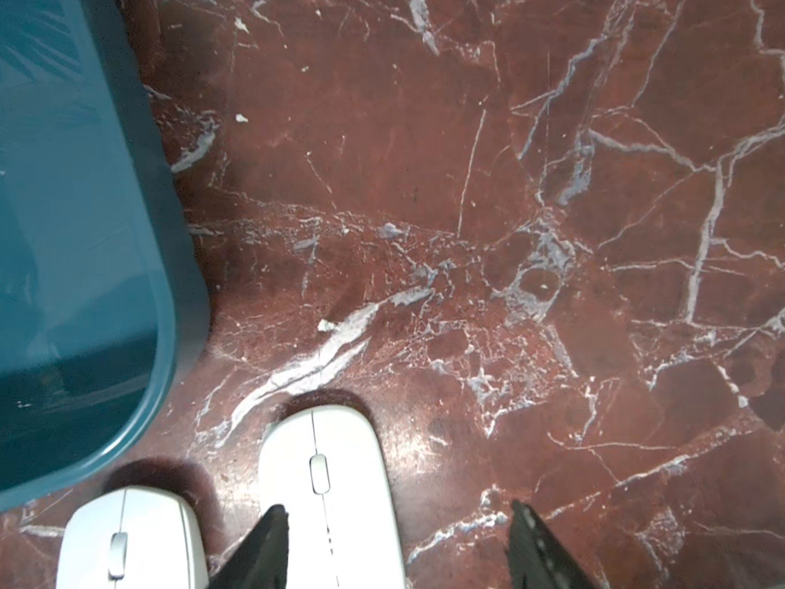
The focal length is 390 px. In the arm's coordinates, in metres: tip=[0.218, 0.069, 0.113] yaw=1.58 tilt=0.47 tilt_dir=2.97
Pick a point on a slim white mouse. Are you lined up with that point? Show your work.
Slim white mouse: pixel (130, 575)
Spot straight below the gripper: (382, 409)
Offset right in the picture: about -0.110 m
Offset up in the picture: about -0.059 m
Picture right, in the arm's axes = (cos(yaw), sin(yaw)) = (cos(1.58), sin(1.58)) = (-0.009, 1.000)
Picture up, in the arm's axes = (-sin(yaw), cos(yaw)) = (-1.000, -0.009)
Move = offset right * picture right + offset up * picture up = -0.110 * (-0.009, 1.000) + (-0.059) * (-1.000, -0.009) = (0.060, -0.109) m
New position = tip + move = (0.218, 0.069) + (0.060, -0.109) = (0.278, -0.040) m
Distance to move = sqrt(0.060^2 + (-0.109)^2) = 0.124 m
Lined up (within 0.02 m)? 0.124 >= 0.02, so no
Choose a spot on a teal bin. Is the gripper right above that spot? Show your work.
Teal bin: pixel (30, 310)
Spot straight below the gripper: (382, 409)
Offset right in the picture: about -0.163 m
Offset up in the picture: about 0.046 m
Picture right, in the arm's axes = (cos(yaw), sin(yaw)) = (cos(1.58), sin(1.58)) = (-0.009, 1.000)
Picture up, in the arm's axes = (-sin(yaw), cos(yaw)) = (-1.000, -0.009)
Move = offset right * picture right + offset up * picture up = -0.163 * (-0.009, 1.000) + 0.046 * (-1.000, -0.009) = (-0.045, -0.163) m
New position = tip + move = (0.218, 0.069) + (-0.045, -0.163) = (0.173, -0.094) m
Distance to move = sqrt((-0.045)^2 + (-0.163)^2) = 0.169 m
Lined up (within 0.02 m)? 0.169 >= 0.02, so no
